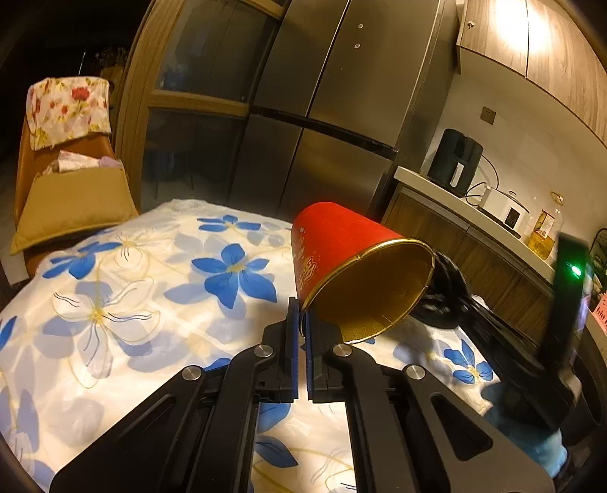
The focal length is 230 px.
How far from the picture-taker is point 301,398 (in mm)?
149

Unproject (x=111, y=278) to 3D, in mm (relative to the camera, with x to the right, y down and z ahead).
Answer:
(-181, 29, 167)

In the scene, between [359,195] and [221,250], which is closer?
[221,250]

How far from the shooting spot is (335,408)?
0.489 feet

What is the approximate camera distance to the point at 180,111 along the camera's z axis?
2.541 ft

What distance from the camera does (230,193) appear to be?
116.8cm

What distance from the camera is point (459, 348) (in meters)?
0.251

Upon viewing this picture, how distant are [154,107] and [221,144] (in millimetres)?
435

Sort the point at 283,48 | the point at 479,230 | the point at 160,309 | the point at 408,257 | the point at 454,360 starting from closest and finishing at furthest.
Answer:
the point at 408,257 < the point at 160,309 < the point at 454,360 < the point at 479,230 < the point at 283,48

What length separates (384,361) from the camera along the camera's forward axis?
8.08 inches

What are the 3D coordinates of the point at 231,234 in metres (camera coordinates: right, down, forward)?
(-0.103, -0.020, 0.333)

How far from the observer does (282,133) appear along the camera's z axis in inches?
34.97

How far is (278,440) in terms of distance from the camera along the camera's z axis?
11.3cm

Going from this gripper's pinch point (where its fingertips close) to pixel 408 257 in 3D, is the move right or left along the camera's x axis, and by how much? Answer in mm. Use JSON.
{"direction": "right", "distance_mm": 65}

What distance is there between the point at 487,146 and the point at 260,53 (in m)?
1.329

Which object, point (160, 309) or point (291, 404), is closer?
point (291, 404)

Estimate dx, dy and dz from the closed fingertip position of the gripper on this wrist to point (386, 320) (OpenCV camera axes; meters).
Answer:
(0.053, 0.010, 0.005)

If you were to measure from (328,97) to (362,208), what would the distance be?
17.06 inches

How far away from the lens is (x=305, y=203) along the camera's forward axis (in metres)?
0.912

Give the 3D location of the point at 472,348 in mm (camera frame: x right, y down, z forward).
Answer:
(254, 150, 258)

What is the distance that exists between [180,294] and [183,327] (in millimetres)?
40

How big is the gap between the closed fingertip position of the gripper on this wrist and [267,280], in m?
0.134

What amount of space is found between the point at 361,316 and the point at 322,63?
3.081 ft

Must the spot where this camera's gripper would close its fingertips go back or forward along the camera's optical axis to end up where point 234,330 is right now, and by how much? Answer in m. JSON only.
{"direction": "forward", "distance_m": 0.053}

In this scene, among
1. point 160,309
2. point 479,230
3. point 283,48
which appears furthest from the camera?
point 283,48

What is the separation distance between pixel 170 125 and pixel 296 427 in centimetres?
107.2

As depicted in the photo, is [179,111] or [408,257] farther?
[179,111]
